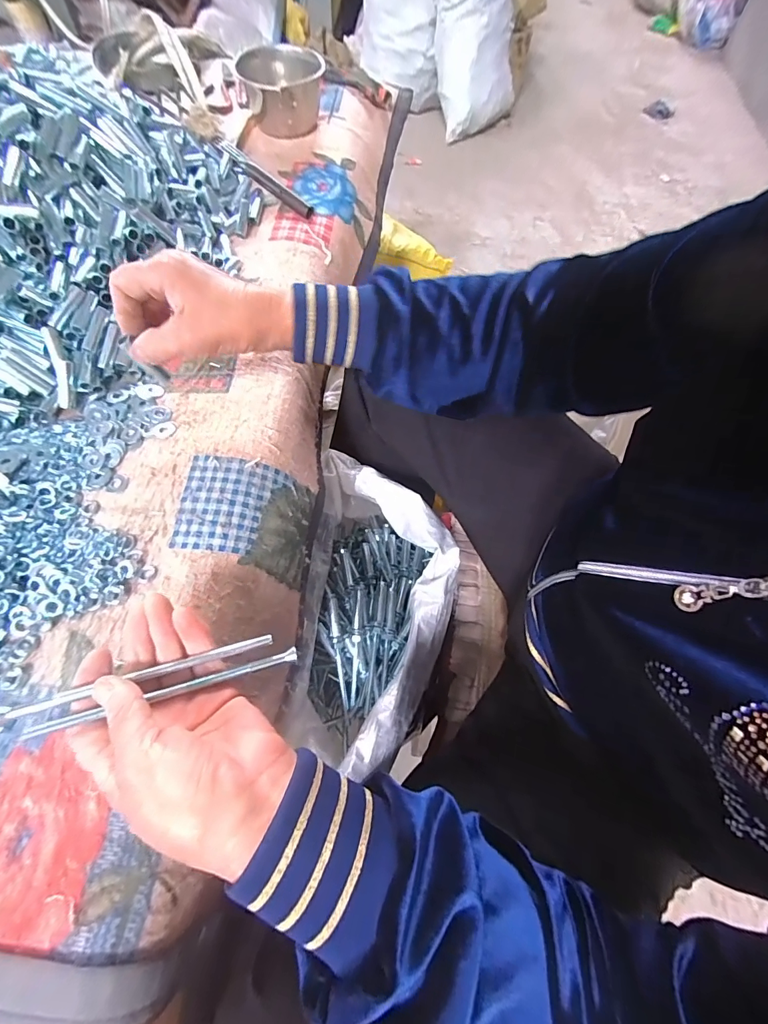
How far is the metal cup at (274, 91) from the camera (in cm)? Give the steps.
Edges: (279, 44), (280, 139)
True span ≈ 13.5 cm
Span in the image = sqrt((280 - 279)^2 + (139 - 44)^2) = 95 px
Focal length ≈ 410 px
Distance from the camera = focal length * true span / span in the image = 410 * 13.5 / 95 = 58.3 cm
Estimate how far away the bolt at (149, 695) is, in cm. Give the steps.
Edges: (25, 730), (296, 649)
True span ≈ 16.8 cm
Span in the image = sqrt((296 - 25)^2 + (730 - 649)^2) = 283 px
Distance from the camera = focal length * true span / span in the image = 410 * 16.8 / 283 = 24.3 cm
